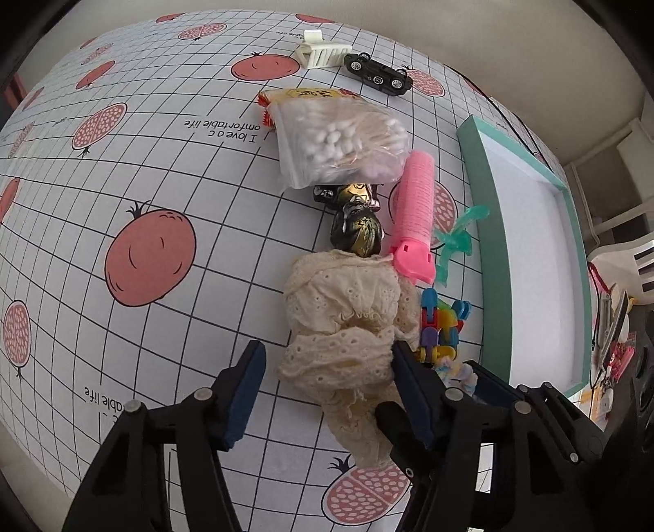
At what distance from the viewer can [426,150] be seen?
0.197 meters

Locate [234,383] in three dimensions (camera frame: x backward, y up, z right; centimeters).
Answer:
(-8.3, -3.7, -3.4)

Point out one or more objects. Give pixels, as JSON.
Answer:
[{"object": "cream lace cloth", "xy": [343, 319]}]

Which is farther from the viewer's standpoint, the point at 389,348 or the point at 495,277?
the point at 495,277

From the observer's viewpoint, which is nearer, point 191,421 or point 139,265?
point 191,421

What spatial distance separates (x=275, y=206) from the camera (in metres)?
0.154

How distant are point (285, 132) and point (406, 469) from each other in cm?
17.2

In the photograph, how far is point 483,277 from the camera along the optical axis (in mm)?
178

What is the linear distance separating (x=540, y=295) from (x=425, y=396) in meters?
0.234

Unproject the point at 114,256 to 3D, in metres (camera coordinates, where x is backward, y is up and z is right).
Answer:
(-0.123, 0.017, -0.141)

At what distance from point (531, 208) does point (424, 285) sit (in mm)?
217

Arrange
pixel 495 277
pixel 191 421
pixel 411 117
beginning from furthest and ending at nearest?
1. pixel 411 117
2. pixel 495 277
3. pixel 191 421

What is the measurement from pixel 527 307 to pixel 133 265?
0.329m

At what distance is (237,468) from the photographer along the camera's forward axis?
0.378 ft

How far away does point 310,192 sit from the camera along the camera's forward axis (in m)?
0.161

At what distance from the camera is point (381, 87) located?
19.6cm

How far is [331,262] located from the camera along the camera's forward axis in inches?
4.66

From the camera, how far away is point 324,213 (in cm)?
16.0
